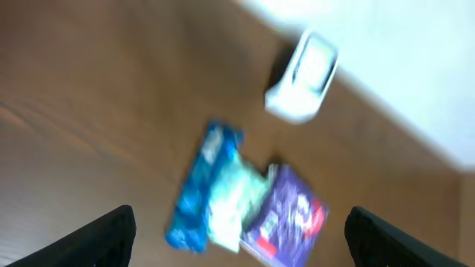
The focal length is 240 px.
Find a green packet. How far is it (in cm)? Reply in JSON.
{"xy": [241, 188], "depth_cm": 36.6}
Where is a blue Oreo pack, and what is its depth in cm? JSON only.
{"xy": [187, 233], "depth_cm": 33.3}
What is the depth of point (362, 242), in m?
0.083
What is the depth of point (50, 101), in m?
0.293
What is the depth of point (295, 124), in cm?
47.9
